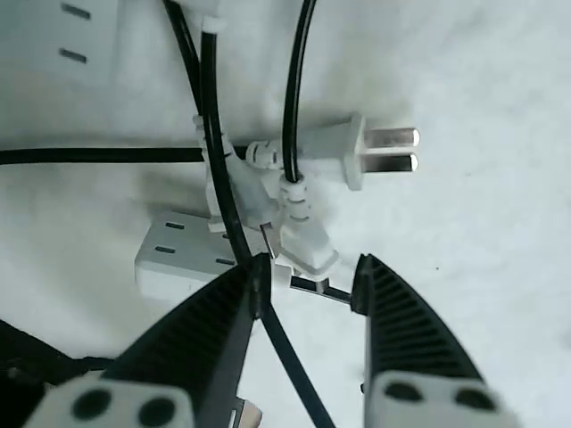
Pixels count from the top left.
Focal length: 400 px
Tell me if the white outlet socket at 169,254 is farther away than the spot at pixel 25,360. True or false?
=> false
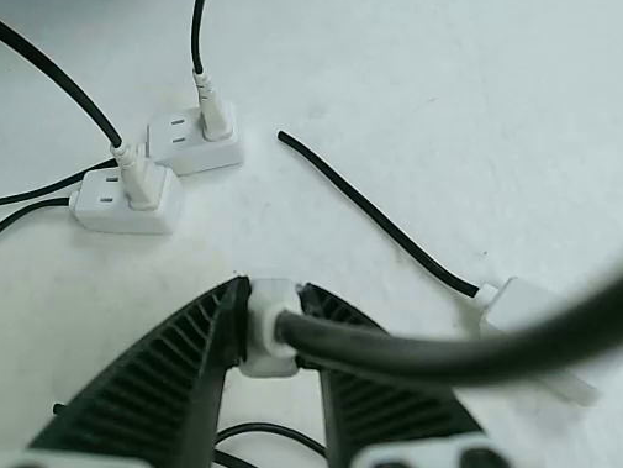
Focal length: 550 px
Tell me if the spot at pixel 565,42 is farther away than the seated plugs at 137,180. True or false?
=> true
